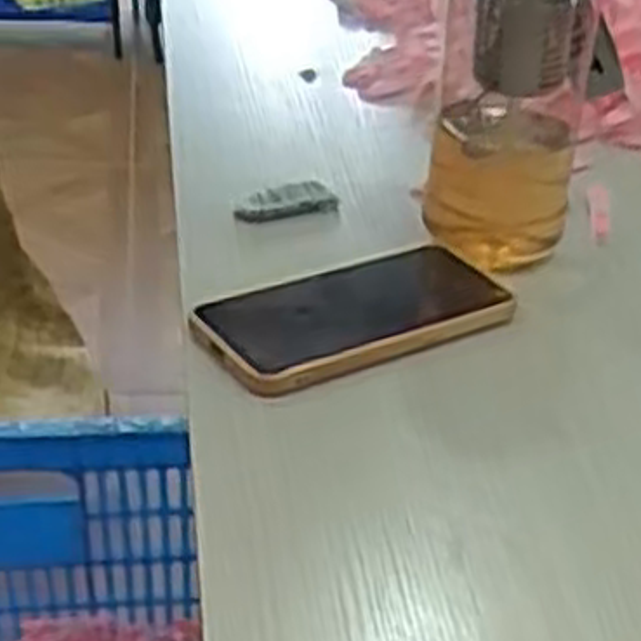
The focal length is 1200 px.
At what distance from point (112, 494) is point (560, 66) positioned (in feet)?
2.087

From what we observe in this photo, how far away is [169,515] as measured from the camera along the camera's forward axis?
1138 mm

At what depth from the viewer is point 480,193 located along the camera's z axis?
660 mm

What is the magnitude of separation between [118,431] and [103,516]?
98 millimetres

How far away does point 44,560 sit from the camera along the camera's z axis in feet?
3.723

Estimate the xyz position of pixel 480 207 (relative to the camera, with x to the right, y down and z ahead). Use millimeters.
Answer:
(88, -61, 664)

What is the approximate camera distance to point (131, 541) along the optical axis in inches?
44.96

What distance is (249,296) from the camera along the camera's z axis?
0.620m

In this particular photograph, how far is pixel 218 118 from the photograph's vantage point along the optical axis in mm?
816

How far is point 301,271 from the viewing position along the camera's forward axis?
0.634 metres

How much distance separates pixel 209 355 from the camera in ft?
1.919

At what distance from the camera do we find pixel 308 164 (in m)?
0.820

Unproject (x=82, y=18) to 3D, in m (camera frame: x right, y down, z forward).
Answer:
(-0.488, -0.626, 2.735)

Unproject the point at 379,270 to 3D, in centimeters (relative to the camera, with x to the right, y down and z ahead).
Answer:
(3.3, -2.6, 65.8)

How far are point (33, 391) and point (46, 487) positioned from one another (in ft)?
1.422
